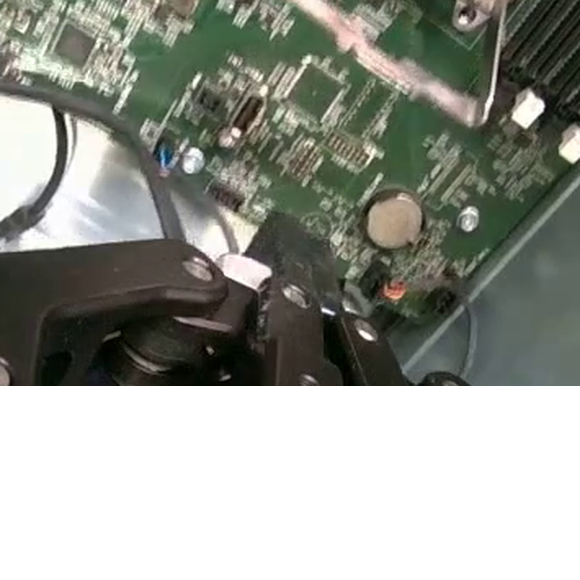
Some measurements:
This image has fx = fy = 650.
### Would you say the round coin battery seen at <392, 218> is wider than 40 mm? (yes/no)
No

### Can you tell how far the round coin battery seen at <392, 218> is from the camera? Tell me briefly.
Looking through the camera, the round coin battery seen at <392, 218> is about 231 mm away.

